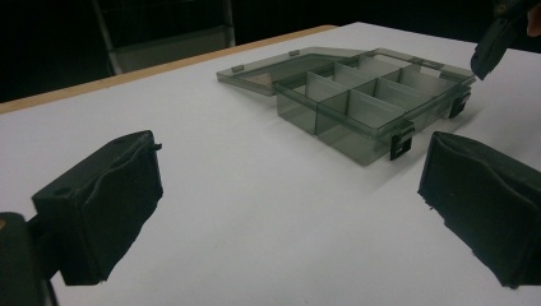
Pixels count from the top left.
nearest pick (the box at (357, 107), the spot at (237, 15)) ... the box at (357, 107)
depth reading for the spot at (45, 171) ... 0.256 m
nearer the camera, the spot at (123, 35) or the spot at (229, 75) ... the spot at (229, 75)
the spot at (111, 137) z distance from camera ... 0.301 m
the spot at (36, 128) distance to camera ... 0.320 m
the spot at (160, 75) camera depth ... 0.446 m
